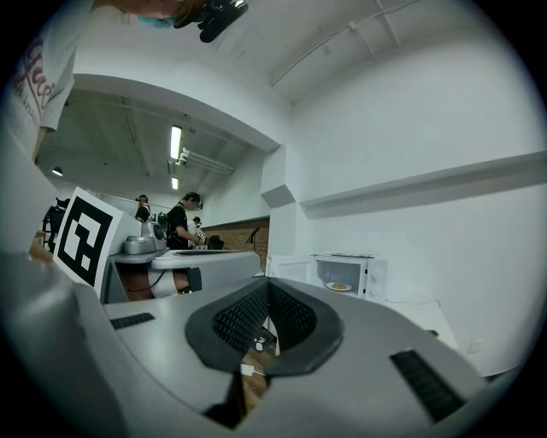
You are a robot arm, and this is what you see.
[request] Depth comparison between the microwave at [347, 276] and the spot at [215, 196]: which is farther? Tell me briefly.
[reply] That's the spot at [215, 196].
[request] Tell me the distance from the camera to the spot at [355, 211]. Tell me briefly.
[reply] Maybe 96.2 cm.
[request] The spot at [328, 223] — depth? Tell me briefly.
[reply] Around 114.2 cm.
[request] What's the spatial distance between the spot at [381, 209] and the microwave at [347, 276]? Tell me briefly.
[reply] Approximately 56.7 cm.
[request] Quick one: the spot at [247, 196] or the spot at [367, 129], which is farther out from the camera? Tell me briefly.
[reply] The spot at [247, 196] lies farther out.
